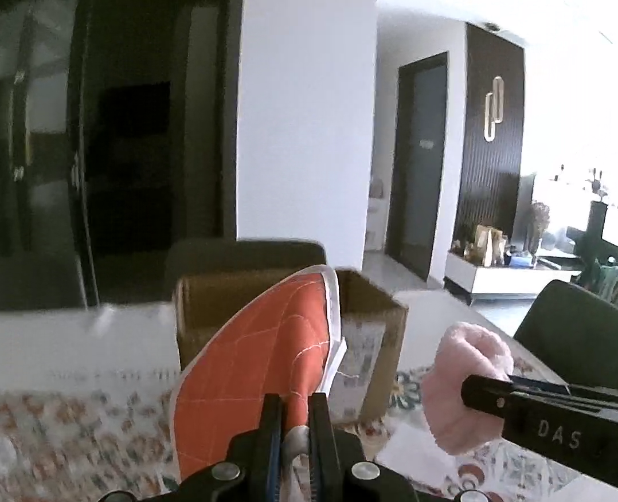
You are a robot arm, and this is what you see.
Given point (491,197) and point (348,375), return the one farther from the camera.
point (491,197)

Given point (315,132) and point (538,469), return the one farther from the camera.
point (315,132)

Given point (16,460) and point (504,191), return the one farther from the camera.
point (504,191)

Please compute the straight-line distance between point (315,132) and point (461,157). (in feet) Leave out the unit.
5.2

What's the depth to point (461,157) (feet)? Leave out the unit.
8.3

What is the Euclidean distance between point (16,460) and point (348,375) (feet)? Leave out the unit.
1.4

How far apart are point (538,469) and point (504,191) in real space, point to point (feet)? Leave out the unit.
9.5

